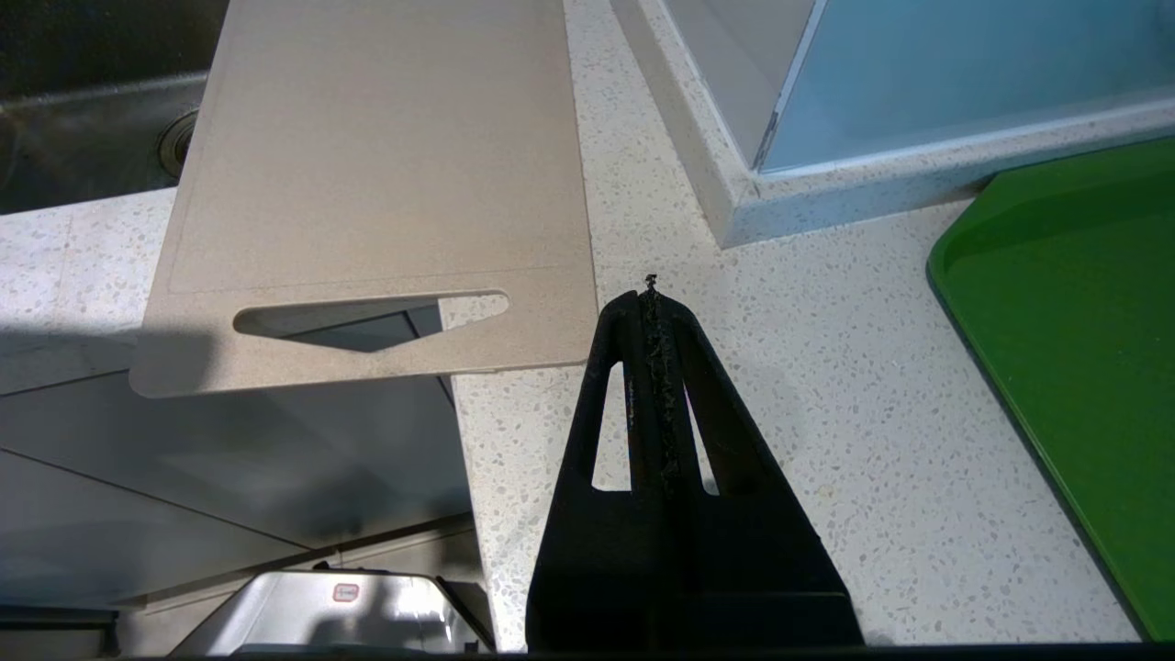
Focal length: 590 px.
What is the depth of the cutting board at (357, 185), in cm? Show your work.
Real size ≈ 25.0 cm
Edge pixels: (176, 200), (580, 168)
Apparent size = √((580 − 176)² + (200 − 168)²) = 405 px
Distance = focal length × real size / apparent size = 590 × 25.0 / 405 = 36.4 cm
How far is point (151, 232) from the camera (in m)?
0.348
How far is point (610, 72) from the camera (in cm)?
43.7
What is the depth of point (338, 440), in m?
0.526
